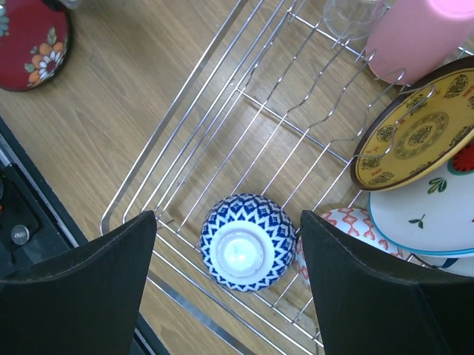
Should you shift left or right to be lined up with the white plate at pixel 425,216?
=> Right.
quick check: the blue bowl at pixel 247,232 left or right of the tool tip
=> Right.
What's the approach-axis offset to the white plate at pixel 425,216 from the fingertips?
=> ~2.0 in.
